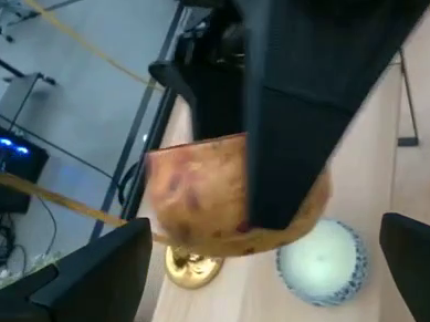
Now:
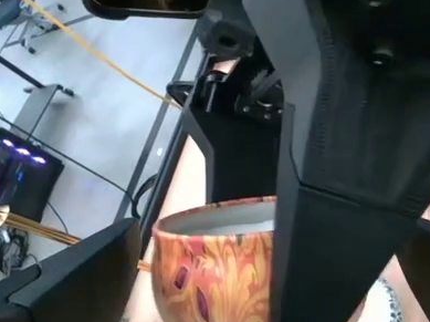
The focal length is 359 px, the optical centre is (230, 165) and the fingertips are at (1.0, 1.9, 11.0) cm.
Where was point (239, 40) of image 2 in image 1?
out of view
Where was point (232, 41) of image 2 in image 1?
out of view
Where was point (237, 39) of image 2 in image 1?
out of view
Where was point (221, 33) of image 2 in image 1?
out of view
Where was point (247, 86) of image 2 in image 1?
[220, 42]
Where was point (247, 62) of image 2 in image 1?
[217, 17]
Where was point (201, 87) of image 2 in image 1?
[180, 45]
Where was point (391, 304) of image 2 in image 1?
[357, 249]
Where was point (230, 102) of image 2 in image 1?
[206, 56]
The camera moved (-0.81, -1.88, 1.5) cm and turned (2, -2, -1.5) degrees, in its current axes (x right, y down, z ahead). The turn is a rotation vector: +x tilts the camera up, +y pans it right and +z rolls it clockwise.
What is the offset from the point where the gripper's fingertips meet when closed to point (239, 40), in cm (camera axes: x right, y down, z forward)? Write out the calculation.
Same point in image 1: out of view, so can't triangulate
Depth by eye ≈ 11.3 cm
Right of the camera = (x − centre x) × depth ÷ focal length = (239 − 230) × 11.3 ÷ 359 = 0.3 cm
Down from the camera = (y − centre y) × depth ÷ focal length = (40 − 165) × 11.3 ÷ 359 = -3.9 cm
From the fingertips = (right, down, depth) − fingertips = (0.3, -3.9, 11.3) − (1.0, 1.9, 11.0) = (-0.7, -5.8, 0.3) cm
Would the fingertips close on that exact spot? no
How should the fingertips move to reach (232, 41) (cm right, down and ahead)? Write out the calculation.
Same point in image 1: out of view, so can't triangulate
Depth by eye ≈ 11.7 cm
Right of the camera = (x − centre x) × depth ÷ focal length = (232 − 230) × 11.7 ÷ 359 = 0.1 cm
Down from the camera = (y − centre y) × depth ÷ focal length = (41 − 165) × 11.7 ÷ 359 = -4.0 cm
From the fingertips = (right, down, depth) − fingertips = (0.1, -4.0, 11.7) − (1.0, 1.9, 11.0) = (-0.9, -5.9, 0.7) cm
Would the fingertips close on that exact spot? no
